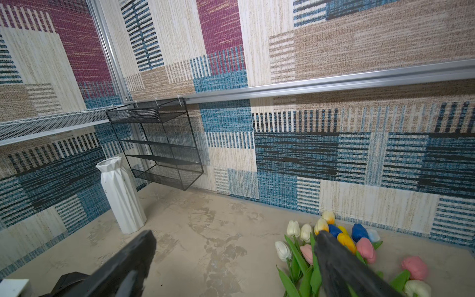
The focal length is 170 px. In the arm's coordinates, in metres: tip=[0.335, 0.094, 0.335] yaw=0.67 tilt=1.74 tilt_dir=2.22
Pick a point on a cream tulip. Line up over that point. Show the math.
Cream tulip: pixel (284, 253)
Going straight down, the gripper lands: below the image
Gap right in the image ≈ 0.087 m
Gap up in the image ≈ 0.234 m
Image right, in the arm's axes = (cos(yaw), sin(yaw)) = (cos(0.67), sin(0.67)) = (0.784, 0.621)
Image up, in the arm's axes = (-sin(yaw), cos(yaw)) = (-0.621, 0.784)
Move = gap right × image right + gap up × image up = 0.087 × (0.784, 0.621) + 0.234 × (-0.621, 0.784) = (-0.077, 0.237) m
Goal = tip + move = (0.335, 0.094) + (-0.077, 0.237) = (0.258, 0.331) m
Distance to move = √((-0.077)² + 0.237²) = 0.249 m
Lined up before moving (within 0.02 m)? 0.249 ≥ 0.02, so no
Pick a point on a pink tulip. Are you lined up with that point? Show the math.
Pink tulip: pixel (305, 249)
Going straight down, the gripper lands: below the image
Gap right in the image ≈ 0.137 m
Gap up in the image ≈ 0.233 m
Image right, in the arm's axes = (cos(yaw), sin(yaw)) = (cos(0.67), sin(0.67)) = (0.784, 0.621)
Image up, in the arm's axes = (-sin(yaw), cos(yaw)) = (-0.621, 0.784)
Move = gap right × image right + gap up × image up = 0.137 × (0.784, 0.621) + 0.233 × (-0.621, 0.784) = (-0.037, 0.268) m
Goal = tip + move = (0.335, 0.094) + (-0.037, 0.268) = (0.298, 0.362) m
Distance to move = √((-0.037)² + 0.268²) = 0.271 m
Lined up (within 0.02 m)? 0.271 ≥ 0.02, so no
